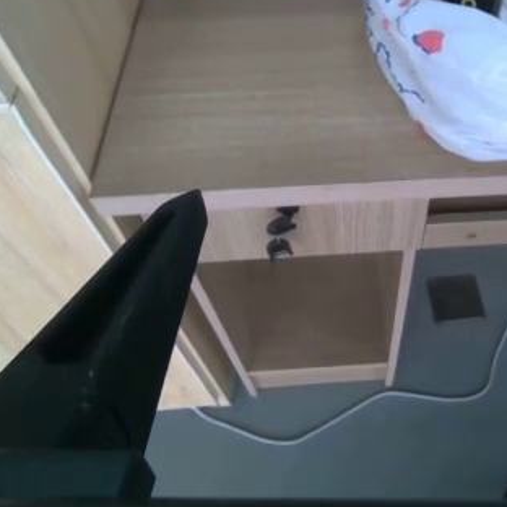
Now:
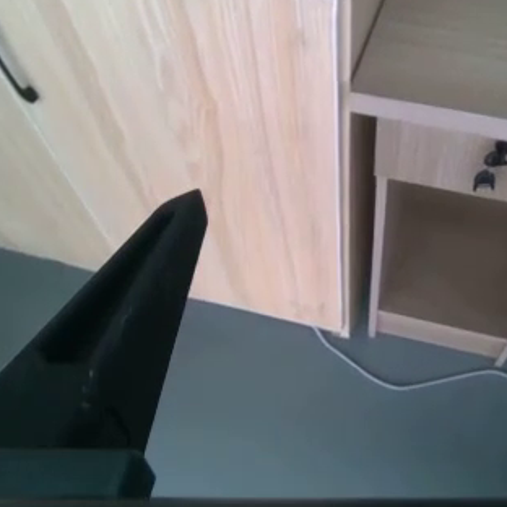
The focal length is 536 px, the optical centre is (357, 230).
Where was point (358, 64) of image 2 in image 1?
[97, 159]
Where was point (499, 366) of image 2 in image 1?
[390, 386]
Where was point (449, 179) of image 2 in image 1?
[248, 252]
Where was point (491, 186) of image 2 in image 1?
[288, 250]
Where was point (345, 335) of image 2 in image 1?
[225, 404]
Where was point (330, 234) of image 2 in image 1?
hidden
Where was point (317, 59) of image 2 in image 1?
[32, 174]
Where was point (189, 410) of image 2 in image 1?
out of view
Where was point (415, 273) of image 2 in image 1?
[279, 320]
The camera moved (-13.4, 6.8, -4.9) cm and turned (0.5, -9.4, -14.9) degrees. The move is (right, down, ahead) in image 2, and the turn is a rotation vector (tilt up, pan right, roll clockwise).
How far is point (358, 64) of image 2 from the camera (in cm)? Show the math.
Same point in image 1: (97, 159)
Lens distortion: small
With the camera's turn undone = (97, 159) rotated by (-0.5, 9.4, 14.9) degrees = (222, 118)
Shift in x = 222 - 358 = -136 px
Pixels from centre = 222 - 357 = -135 px
Depth = (focal length · move right - pixels from centre · move ahead) / shift = (536 · (-13.4) - (-135) · (-4.9)) / (-136) = (-7182.4 - 661.5) / (-136) = -7843.9 / (-136) = 57.7 cm
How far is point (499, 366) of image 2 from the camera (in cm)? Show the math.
Same point in image 1: (390, 386)
Lens distortion: small
With the camera's turn undone = (390, 386) rotated by (-0.5, 9.4, 14.9) degrees = (436, 409)
Shift in x = 436 - 499 = -63 px
Pixels from centre = 436 - 357 = 79 px
Depth = (focal length · move right - pixels from centre · move ahead) / shift = (536 · (-13.4) - 79 · (-4.9)) / (-63) = (-7182.4 - (-387.1)) / (-63) = -6795.3 / (-63) = 107.9 cm
